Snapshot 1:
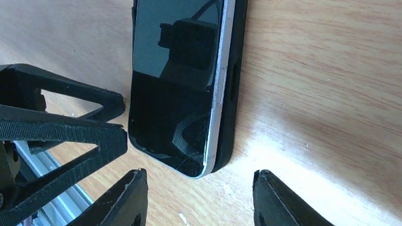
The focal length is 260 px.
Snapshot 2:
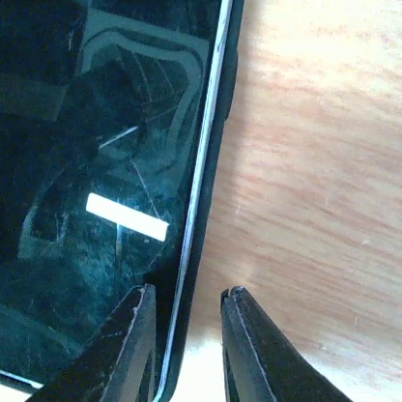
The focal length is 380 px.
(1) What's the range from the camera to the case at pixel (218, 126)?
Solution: 9.6 cm
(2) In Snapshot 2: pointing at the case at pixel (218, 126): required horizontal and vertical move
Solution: 0.7 cm right, 4.1 cm up
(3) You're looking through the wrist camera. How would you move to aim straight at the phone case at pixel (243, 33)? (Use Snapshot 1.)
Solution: 2.2 cm right, 4.0 cm up
